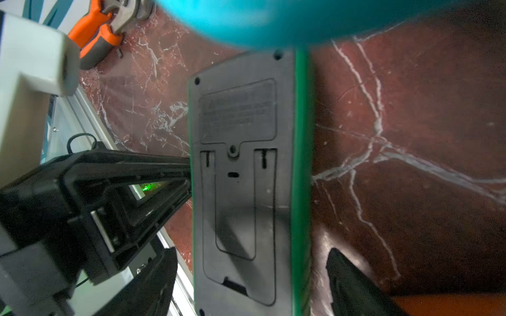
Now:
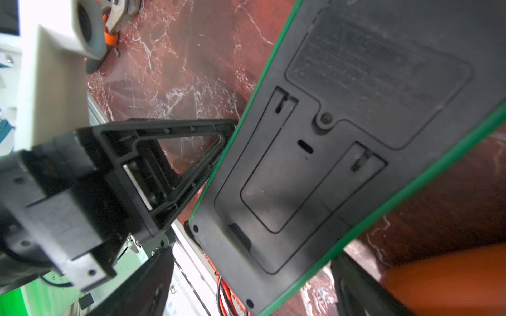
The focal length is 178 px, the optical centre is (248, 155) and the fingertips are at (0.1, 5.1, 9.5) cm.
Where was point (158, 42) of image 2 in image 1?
[167, 52]
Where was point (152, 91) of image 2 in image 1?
[155, 100]
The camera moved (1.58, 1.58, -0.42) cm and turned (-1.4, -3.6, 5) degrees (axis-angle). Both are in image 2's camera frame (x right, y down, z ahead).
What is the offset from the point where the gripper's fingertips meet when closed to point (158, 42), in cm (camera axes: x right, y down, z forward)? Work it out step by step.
Same point in image 1: (167, 52)
Lens distortion: small, but non-square pixels can throw off triangulation
Depth ≈ 18.8 cm
Right of the camera ≈ -9.5 cm
Down from the camera ≈ -11.1 cm
Offset = (right, down, depth) - fingertips = (-9.5, -11.1, 18.8) - (0.1, 5.1, 9.5) = (-9.6, -16.2, 9.3) cm
If I closed now, would that point be between the fingertips? no
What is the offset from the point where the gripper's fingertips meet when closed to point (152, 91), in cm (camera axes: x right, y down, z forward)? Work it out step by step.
Same point in image 1: (155, 100)
Lens distortion: small, but non-square pixels can throw off triangulation
Depth ≈ 20.8 cm
Right of the camera ≈ -11.3 cm
Down from the camera ≈ -7.0 cm
Offset = (right, down, depth) - fingertips = (-11.3, -7.0, 20.8) - (0.1, 5.1, 9.5) = (-11.4, -12.1, 11.3) cm
If I closed now, would that point be between the fingertips? no
